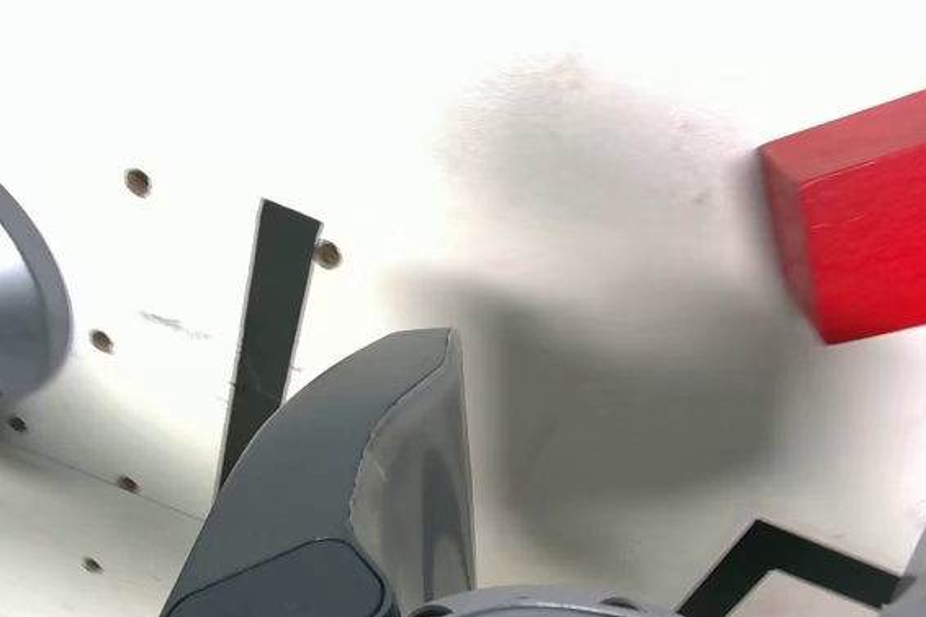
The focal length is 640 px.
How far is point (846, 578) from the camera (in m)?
0.23
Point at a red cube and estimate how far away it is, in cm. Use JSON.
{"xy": [874, 192], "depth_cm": 12.7}
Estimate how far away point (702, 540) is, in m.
0.23
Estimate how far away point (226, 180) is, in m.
0.19
